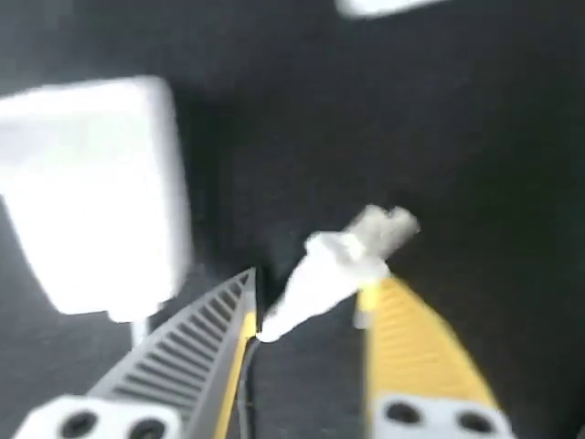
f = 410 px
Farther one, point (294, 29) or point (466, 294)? Point (466, 294)
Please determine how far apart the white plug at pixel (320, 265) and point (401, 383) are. About 29 millimetres
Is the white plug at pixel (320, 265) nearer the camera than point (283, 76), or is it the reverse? Point (283, 76)
